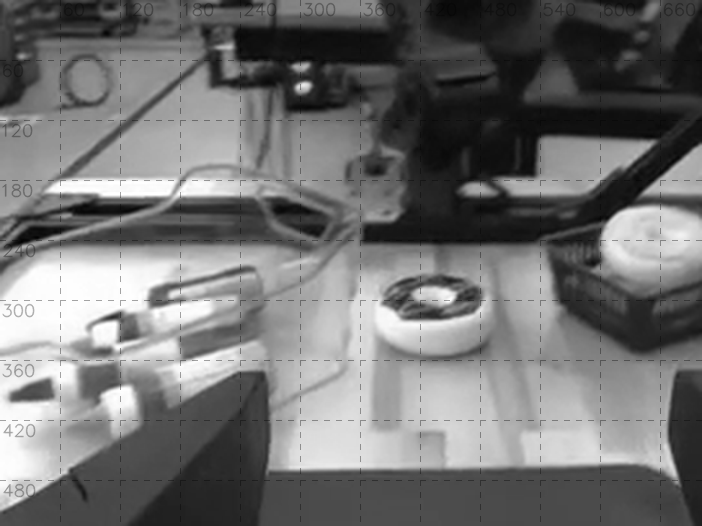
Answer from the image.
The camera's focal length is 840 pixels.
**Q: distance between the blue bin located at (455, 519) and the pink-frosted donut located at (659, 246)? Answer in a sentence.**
It comes to 301 millimetres.

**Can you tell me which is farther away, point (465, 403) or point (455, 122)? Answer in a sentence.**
The more distant is point (455, 122).

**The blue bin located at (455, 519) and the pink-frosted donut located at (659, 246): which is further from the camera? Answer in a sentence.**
My answer is the pink-frosted donut.

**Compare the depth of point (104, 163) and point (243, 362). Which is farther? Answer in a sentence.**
Point (104, 163) is more distant.

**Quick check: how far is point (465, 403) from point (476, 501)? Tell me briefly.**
Straight line: 164 millimetres.

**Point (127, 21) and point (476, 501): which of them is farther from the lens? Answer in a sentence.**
Point (127, 21) sits farther back.

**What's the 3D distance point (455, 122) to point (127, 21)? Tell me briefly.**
Around 5039 millimetres.

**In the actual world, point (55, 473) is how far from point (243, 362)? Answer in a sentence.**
They're about 119 millimetres apart.

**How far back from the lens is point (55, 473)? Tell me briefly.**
Somewhere near 469 millimetres.

